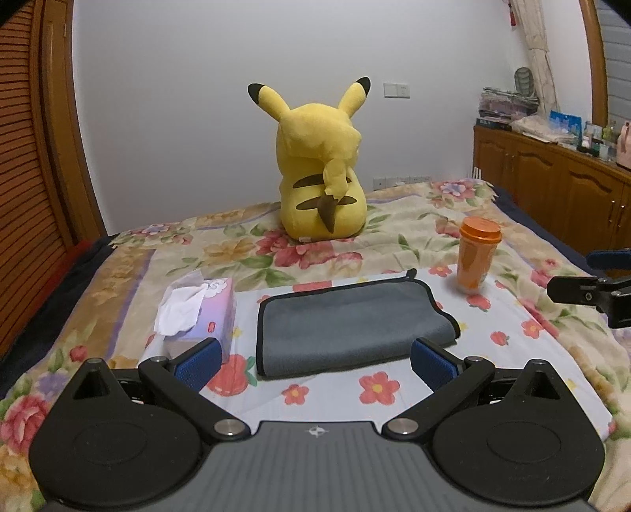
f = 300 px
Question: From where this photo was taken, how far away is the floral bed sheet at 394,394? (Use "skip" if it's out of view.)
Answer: The camera sees the floral bed sheet at 394,394 at a depth of 13.4in.

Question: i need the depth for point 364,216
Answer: The depth at point 364,216 is 30.6in.

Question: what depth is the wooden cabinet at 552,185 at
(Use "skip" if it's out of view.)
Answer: In camera coordinates, the wooden cabinet at 552,185 has a depth of 43.0in.

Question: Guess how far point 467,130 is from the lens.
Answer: From the viewpoint of this photo, point 467,130 is 63.9in away.

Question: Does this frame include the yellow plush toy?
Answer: Yes

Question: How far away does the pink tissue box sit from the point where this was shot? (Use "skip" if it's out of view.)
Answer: In camera coordinates, the pink tissue box has a depth of 15.9in.

